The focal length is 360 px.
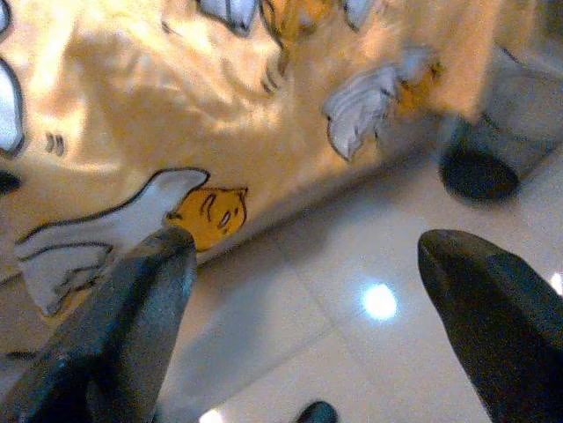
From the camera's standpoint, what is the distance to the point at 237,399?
674 millimetres

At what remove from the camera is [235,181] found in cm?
52.0

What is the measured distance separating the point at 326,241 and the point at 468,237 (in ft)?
2.48

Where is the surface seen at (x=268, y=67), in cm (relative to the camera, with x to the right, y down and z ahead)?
(-1.4, -17.5, 44.2)

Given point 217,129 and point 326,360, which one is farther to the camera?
point 326,360

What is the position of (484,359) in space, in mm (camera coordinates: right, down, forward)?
(43, 32, 75)

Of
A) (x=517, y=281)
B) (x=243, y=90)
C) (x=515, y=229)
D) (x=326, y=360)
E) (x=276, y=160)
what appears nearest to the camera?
(x=517, y=281)

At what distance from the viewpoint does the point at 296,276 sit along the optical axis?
80.6 cm

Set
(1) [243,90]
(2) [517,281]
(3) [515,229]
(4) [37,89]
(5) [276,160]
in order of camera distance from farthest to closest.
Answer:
1. (3) [515,229]
2. (5) [276,160]
3. (1) [243,90]
4. (4) [37,89]
5. (2) [517,281]

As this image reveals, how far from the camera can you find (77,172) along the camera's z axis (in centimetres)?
41.4

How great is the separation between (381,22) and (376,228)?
0.48m

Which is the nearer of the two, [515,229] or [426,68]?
[426,68]

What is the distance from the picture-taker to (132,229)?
51.5 centimetres

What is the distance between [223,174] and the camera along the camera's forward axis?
50.6cm

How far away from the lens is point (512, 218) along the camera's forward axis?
2.796 ft

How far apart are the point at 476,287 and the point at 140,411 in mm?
72

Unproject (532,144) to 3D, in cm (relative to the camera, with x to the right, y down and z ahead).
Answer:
(61.2, -15.7, 86.1)

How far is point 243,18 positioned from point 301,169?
0.26 m

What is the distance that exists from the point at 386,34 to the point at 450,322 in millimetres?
504

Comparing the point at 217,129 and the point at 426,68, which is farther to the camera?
the point at 426,68

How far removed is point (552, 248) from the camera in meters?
0.82

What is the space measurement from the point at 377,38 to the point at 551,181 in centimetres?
68.9

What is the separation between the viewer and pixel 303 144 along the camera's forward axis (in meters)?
0.57
